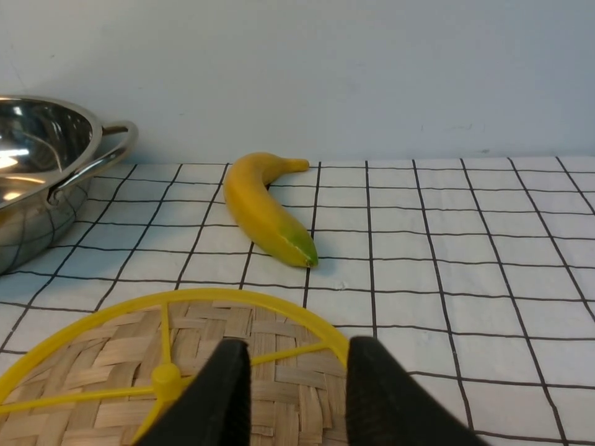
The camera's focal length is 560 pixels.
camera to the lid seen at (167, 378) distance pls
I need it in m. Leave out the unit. 0.289
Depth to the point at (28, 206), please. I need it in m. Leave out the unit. 0.402
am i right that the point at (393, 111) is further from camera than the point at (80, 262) yes
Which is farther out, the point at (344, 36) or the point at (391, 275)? point at (344, 36)
